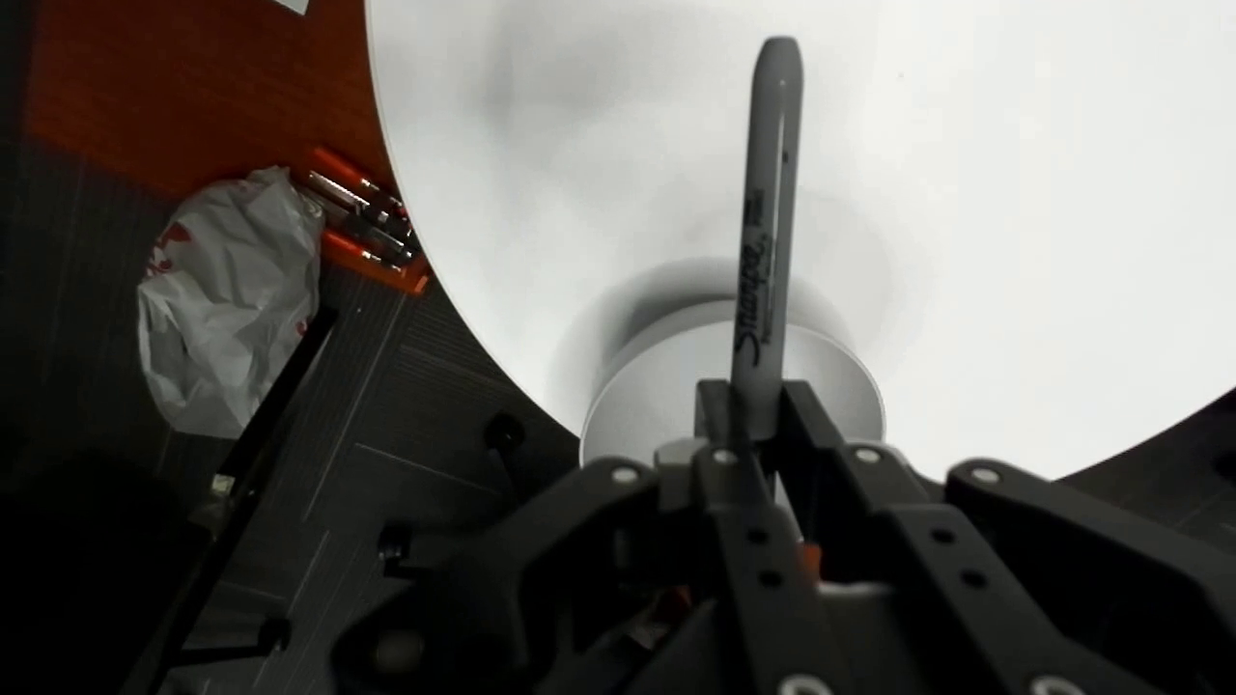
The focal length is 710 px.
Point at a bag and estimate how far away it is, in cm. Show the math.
Position in the image: (233, 309)
Edge pixels: (156, 406), (294, 186)
Size in pixels = sqrt((294 - 156)**2 + (406 - 186)**2) = 260 px
Real size ~ 36.5 cm
Depth = focal length * real size / size in pixels = 710 * 36.5 / 260 = 99.7 cm
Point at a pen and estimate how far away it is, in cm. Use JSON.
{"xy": [769, 194], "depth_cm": 15.0}
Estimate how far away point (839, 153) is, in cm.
38.0
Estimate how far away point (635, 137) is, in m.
0.37
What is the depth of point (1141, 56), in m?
0.36
